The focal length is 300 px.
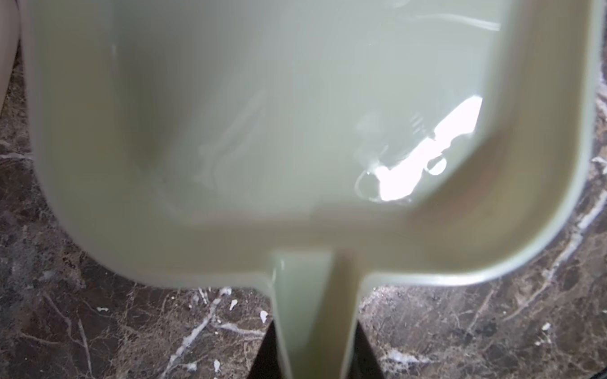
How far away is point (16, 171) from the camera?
233 mm

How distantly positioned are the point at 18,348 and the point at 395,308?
305mm

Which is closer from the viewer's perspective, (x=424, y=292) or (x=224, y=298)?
(x=424, y=292)

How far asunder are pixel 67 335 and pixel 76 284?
44 mm

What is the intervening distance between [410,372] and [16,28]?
13.69 inches

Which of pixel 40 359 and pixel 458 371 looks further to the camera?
pixel 40 359

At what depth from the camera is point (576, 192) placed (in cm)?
15.4

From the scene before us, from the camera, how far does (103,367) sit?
0.258 m

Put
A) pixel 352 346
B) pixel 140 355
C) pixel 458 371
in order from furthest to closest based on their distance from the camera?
pixel 140 355 > pixel 458 371 > pixel 352 346

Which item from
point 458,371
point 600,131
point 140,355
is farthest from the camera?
point 140,355

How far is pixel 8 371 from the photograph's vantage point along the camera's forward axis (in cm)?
27.6

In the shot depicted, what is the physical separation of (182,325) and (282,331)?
187 millimetres

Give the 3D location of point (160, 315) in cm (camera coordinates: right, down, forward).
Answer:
(-10.6, 8.6, 23.8)

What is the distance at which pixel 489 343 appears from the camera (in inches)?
7.86

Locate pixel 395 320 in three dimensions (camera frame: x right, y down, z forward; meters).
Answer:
(0.061, 0.081, 0.207)

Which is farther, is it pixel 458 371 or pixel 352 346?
pixel 458 371

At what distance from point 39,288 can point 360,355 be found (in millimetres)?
283

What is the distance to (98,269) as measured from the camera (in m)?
0.238

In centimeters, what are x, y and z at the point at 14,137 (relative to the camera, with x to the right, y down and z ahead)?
(-21.1, -3.7, 22.6)

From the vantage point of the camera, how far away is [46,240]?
0.241 meters

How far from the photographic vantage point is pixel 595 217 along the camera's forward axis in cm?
17.2

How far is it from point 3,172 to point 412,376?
0.328m

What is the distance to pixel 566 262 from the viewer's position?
18.0 centimetres
